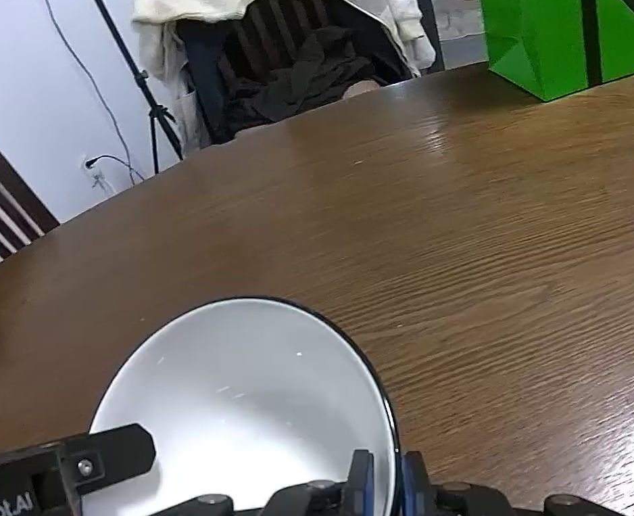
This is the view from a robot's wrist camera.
Operator: Find out if point 101,281 is farther than 1 m from the camera
Yes or no?
Robot: No
Operator: Depth to point 103,349, please. [meters] Reply in plain English.
Robot: The estimated depth of point 103,349 from the camera is 0.410 m.
Operator: Point 172,313 — depth, in meters? Reply in plain English.
Robot: In this image, the depth of point 172,313 is roughly 0.408 m.
Operator: What distance separates point 7,441 from the camera, in meters? Reply in plain English.
Robot: The depth of point 7,441 is 0.377 m.
